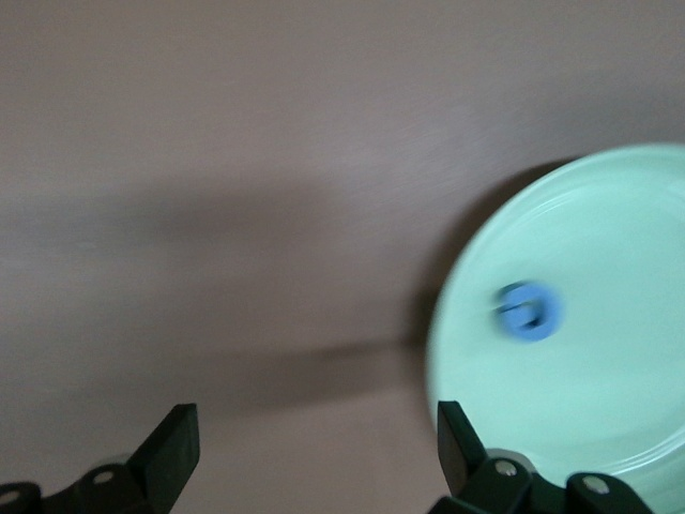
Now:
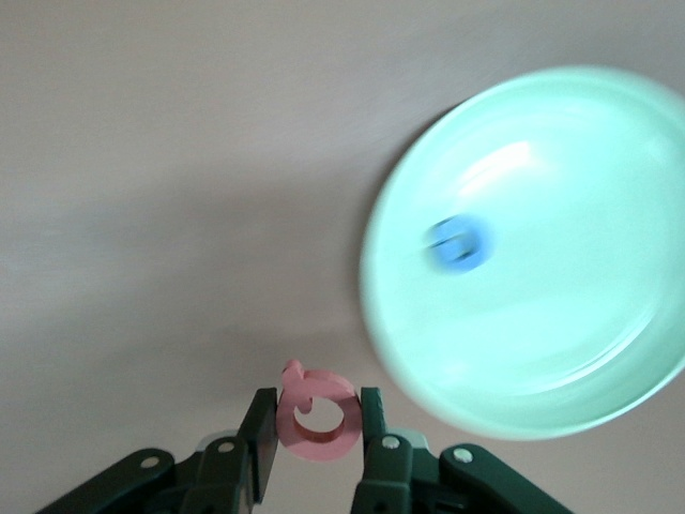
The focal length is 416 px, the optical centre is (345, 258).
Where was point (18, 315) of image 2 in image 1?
[31, 328]
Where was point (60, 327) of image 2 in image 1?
[75, 347]
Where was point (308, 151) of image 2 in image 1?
[381, 192]
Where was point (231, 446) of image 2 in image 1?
on the gripper
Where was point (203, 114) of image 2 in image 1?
[275, 138]
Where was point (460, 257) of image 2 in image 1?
[526, 325]
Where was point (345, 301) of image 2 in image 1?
[395, 356]
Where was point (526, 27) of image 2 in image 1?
[621, 96]
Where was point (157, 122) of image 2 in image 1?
[224, 140]
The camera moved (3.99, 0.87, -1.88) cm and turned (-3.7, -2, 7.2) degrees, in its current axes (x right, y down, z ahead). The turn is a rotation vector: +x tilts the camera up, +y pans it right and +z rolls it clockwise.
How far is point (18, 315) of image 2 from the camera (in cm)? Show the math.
In image 1: (31, 328)
Lens distortion: small
Without the rotation = (31, 328) rotated by (3.7, 2, -7.2) degrees = (66, 336)
Shift in x = 66 - 18 = 48 px
Pixels from centre = 66 - 345 = -279 px
Depth = (focal length * move right - pixels from centre * move ahead) / shift = (416 * 3.99 - (-279) * (-1.88)) / 48 = (1659.84 - 524.52) / 48 = 1135.32 / 48 = 23.7 cm
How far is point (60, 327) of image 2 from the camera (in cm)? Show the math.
In image 1: (75, 347)
Lens distortion: small
Without the rotation = (75, 347) rotated by (3.7, 2, -7.2) degrees = (110, 349)
Shift in x = 110 - 60 = 50 px
Pixels from centre = 110 - 345 = -235 px
Depth = (focal length * move right - pixels from centre * move ahead) / shift = (416 * 3.99 - (-235) * (-1.88)) / 50 = (1659.84 - 441.8) / 50 = 1218.04 / 50 = 24.4 cm
